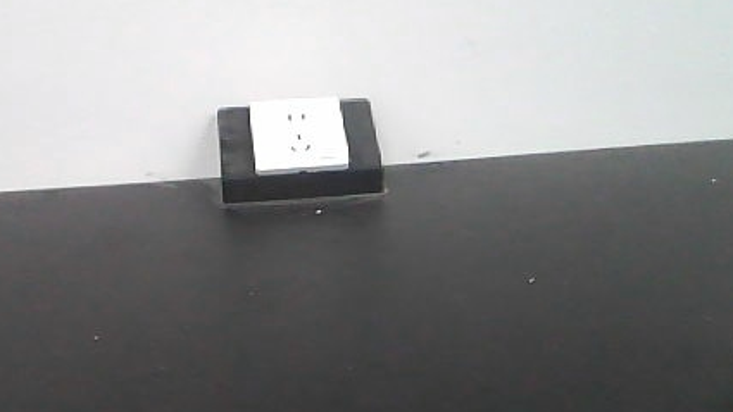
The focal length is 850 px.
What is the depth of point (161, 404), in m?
0.454
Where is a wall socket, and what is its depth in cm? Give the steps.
Position in the image: (300, 130)
Opposite edges: (252, 138), (345, 132)
Apparent size = sqrt((345 - 252)^2 + (138 - 132)^2) = 93 px
Real size ≈ 8.5 cm
Depth = focal length * real size / apparent size = 850 * 8.5 / 93 = 77.7 cm
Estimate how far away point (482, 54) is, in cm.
80.5
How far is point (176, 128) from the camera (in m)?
0.820
